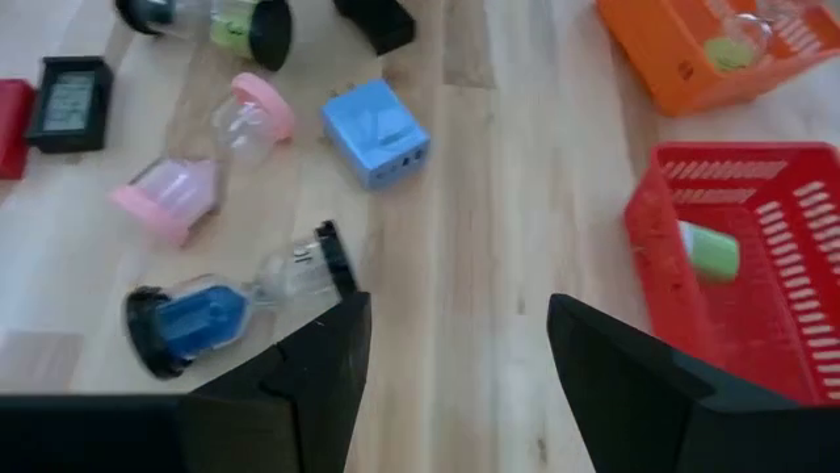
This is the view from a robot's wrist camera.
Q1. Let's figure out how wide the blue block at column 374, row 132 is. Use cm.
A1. about 4.8 cm

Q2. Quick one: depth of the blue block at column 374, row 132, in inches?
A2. about 10.0 in

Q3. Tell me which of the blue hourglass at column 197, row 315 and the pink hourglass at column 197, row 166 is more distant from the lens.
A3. the pink hourglass

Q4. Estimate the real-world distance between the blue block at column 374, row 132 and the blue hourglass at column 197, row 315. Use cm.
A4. about 13.7 cm

